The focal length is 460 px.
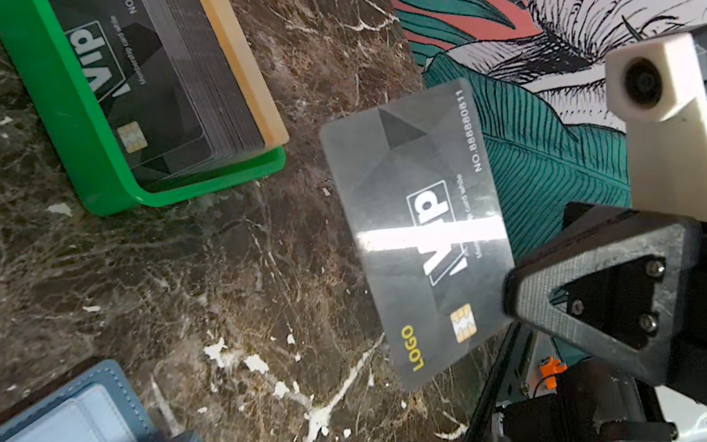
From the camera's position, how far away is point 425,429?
36.2 cm

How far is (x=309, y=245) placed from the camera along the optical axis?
13.04 inches

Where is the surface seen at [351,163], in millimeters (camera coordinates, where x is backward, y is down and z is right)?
(-140, -16, 1)

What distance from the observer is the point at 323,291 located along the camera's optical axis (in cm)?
32.6

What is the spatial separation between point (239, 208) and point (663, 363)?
23.4 cm

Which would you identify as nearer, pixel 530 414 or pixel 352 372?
pixel 352 372

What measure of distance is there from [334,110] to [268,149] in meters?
0.173

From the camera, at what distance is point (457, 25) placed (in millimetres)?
671

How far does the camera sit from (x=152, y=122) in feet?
0.729

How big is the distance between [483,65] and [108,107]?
21.99 inches

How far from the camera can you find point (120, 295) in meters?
0.227

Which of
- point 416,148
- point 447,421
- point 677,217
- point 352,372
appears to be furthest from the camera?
point 447,421

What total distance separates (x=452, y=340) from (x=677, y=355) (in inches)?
3.90

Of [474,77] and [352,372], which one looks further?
[474,77]

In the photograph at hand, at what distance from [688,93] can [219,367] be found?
0.244m

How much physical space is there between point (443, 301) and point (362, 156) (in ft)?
0.175

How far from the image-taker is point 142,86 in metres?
0.221

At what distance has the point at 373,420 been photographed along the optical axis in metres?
0.322

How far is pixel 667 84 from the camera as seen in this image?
163 mm

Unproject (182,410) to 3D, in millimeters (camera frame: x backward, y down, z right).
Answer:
(-230, 77, -71)

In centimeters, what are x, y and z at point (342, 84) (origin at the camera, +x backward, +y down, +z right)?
(-44.4, -12.0, -0.7)

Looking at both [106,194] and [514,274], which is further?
[106,194]

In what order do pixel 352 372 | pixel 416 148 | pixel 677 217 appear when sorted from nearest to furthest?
pixel 416 148 < pixel 677 217 < pixel 352 372
